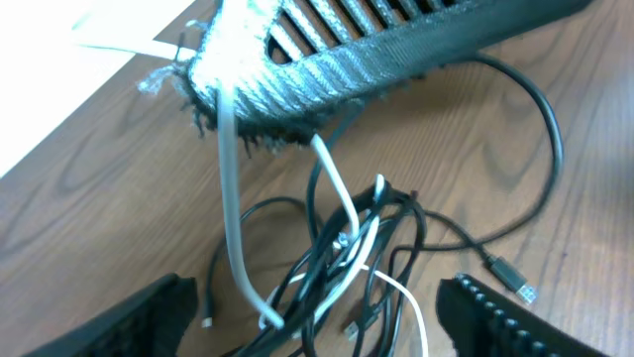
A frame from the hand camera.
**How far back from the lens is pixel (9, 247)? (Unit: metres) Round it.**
approx. 0.36 metres

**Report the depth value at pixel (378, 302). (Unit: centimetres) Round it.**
approx. 28 centimetres

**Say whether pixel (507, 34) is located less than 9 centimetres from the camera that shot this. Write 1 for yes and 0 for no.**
1

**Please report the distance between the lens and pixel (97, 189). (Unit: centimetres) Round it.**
approx. 39 centimetres

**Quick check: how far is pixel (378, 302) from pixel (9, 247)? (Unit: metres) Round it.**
approx. 0.41 metres

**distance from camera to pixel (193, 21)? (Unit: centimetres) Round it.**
approx. 54 centimetres

